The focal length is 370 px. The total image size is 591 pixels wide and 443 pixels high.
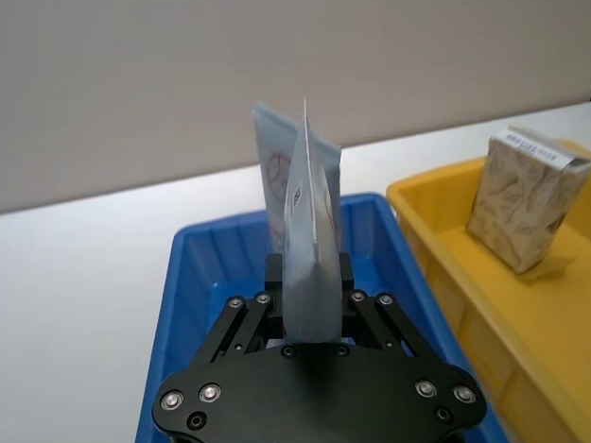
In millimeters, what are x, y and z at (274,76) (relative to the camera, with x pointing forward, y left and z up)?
(410, 23, 161)

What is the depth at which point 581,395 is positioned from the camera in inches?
9.73

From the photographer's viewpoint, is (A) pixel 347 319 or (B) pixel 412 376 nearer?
(B) pixel 412 376

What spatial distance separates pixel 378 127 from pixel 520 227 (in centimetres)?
24.2

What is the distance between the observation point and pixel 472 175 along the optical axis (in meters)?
0.337

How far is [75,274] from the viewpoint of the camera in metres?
0.367

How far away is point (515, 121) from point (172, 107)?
1.531 ft

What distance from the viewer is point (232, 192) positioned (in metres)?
0.450

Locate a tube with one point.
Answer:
(310, 243)

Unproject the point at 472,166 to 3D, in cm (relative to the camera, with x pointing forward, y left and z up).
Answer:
(33.6, -16.0, 5.0)

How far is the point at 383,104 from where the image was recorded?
1.531 feet

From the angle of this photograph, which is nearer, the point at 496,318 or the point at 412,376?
the point at 412,376

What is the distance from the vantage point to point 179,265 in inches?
11.88

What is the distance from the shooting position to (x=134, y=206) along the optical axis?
440 millimetres

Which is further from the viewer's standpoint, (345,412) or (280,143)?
(280,143)

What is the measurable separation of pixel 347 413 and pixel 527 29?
51.9 centimetres

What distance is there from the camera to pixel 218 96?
41.2cm

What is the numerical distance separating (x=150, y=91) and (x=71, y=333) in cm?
24.9
